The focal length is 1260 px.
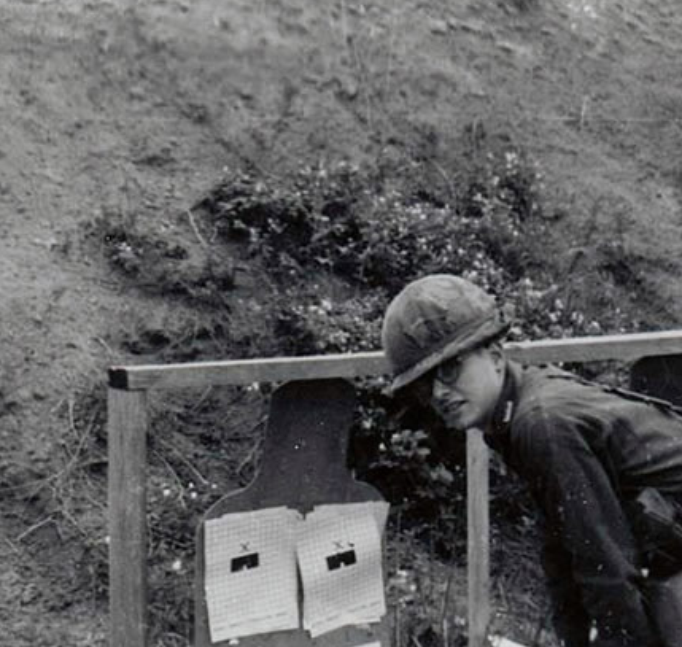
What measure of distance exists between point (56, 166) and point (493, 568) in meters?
3.36

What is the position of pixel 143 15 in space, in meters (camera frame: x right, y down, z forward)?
(-1.28, -2.00, 8.14)

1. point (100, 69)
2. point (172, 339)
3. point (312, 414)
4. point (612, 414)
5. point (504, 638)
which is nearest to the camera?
point (612, 414)

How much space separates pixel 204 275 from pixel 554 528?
390cm

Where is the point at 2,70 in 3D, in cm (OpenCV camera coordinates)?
(-204, -153, 753)

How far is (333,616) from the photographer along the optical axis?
373cm

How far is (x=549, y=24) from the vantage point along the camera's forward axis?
9.59 m

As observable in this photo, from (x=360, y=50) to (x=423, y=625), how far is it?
4837 millimetres

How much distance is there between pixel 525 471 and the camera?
10.2 ft

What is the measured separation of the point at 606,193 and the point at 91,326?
3.87 m

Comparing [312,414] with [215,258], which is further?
[215,258]

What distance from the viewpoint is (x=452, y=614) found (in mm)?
4535

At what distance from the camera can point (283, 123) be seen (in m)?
7.99

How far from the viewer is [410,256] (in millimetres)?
7040

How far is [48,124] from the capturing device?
7396 millimetres

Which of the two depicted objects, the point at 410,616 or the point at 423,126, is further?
the point at 423,126

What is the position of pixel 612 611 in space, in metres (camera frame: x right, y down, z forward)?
(0.64, 0.68, 3.00)

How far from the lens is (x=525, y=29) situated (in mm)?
9461

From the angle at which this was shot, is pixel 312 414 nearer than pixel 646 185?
Yes

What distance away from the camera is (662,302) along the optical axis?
315 inches

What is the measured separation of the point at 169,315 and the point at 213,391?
1.78 feet

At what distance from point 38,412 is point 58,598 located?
1.02 metres

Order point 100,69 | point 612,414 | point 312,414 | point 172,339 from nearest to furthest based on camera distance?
1. point 612,414
2. point 312,414
3. point 172,339
4. point 100,69
